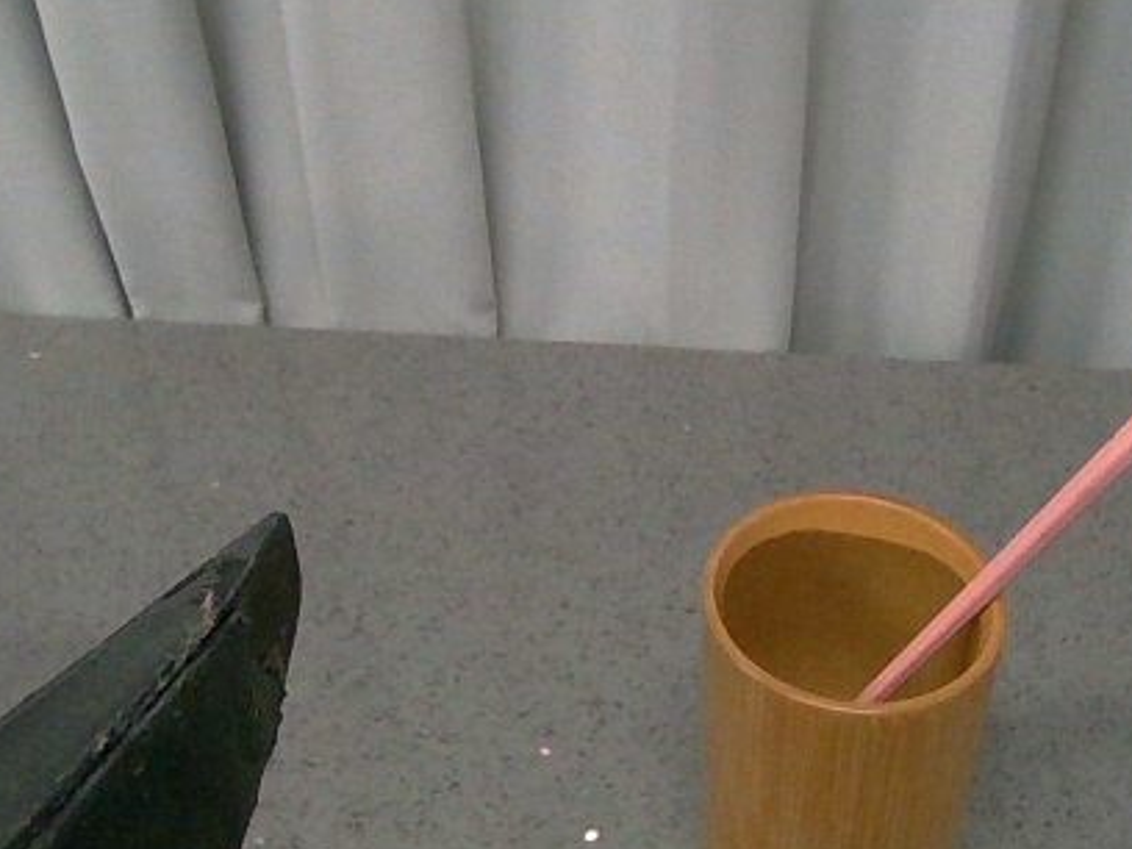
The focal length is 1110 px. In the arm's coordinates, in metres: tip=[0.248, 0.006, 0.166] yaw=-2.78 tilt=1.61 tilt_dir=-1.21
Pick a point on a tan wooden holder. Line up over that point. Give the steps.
Tan wooden holder: at (850, 719)
Going straight down, the gripper lands: below the picture
Error right in the picture ~ 0.039 m
Error up in the picture ~ 0.118 m
Picture right, in the arm's axes = (cos(yaw), sin(yaw)) = (cos(-2.78), sin(-2.78)) = (-0.935, -0.354)
Picture up, in the arm's axes = (-sin(yaw), cos(yaw)) = (0.354, -0.935)
Move = error right * picture right + error up * picture up = 0.039 * (-0.935, -0.354) + 0.118 * (0.354, -0.935) = (0.005, -0.124) m
Goal = tip + move = (0.248, 0.006) + (0.005, -0.124) = (0.253, -0.118) m
Distance to move = sqrt(0.005**2 + (-0.124)**2) = 0.124 m
Lined up to begin with (within 0.02 m)? 0.124 >= 0.02, so no
